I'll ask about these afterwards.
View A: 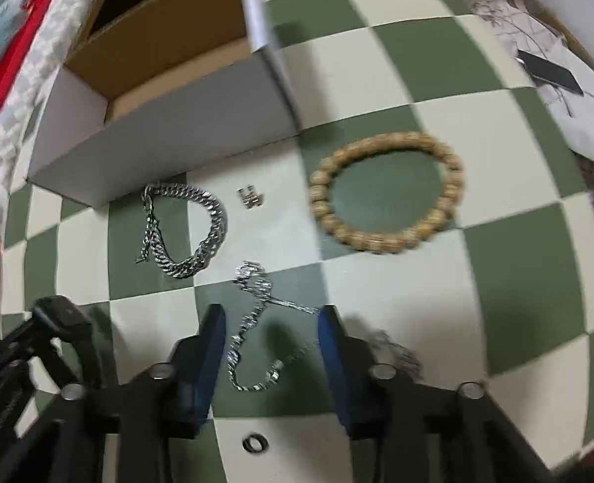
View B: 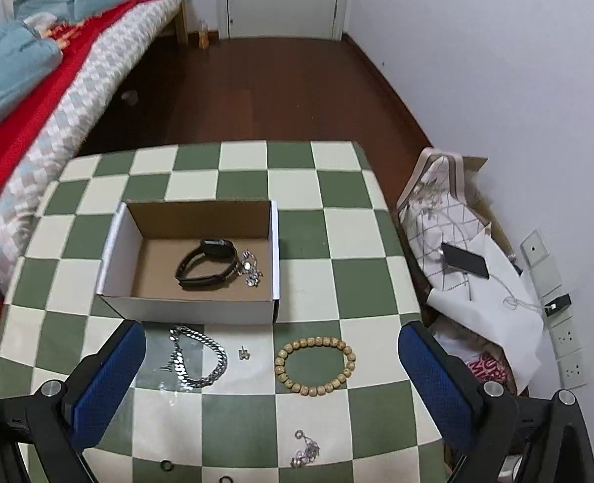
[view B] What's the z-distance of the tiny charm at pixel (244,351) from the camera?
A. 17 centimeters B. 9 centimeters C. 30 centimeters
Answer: C. 30 centimeters
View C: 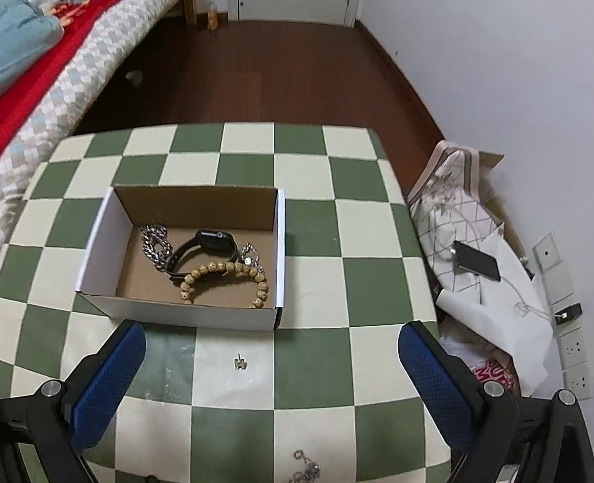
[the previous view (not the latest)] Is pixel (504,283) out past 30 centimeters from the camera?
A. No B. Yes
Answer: B. Yes
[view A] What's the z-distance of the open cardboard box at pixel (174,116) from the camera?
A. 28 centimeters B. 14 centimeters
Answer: B. 14 centimeters
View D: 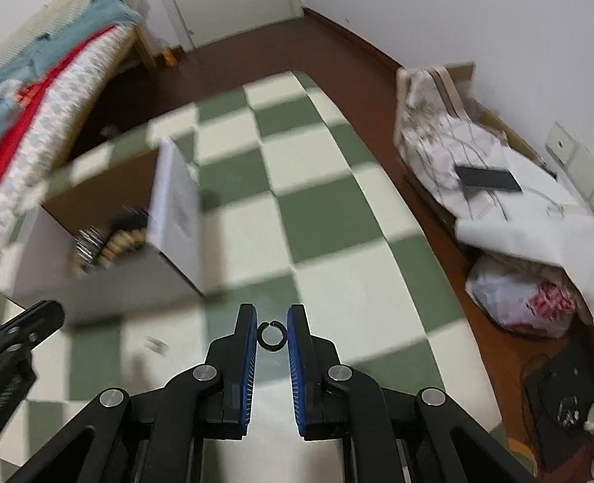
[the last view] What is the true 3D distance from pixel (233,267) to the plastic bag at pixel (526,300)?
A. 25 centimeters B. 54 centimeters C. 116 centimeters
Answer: B. 54 centimeters
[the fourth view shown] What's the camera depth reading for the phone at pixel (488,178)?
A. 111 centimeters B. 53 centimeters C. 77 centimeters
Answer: B. 53 centimeters
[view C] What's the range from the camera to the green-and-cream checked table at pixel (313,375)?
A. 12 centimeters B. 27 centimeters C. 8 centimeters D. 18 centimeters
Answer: B. 27 centimeters
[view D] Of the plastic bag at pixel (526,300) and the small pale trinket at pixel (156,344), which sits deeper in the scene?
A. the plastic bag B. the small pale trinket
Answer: A. the plastic bag
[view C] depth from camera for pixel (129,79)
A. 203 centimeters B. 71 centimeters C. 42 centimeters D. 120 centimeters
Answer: D. 120 centimeters
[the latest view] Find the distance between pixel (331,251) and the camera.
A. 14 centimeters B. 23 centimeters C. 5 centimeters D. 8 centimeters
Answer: B. 23 centimeters
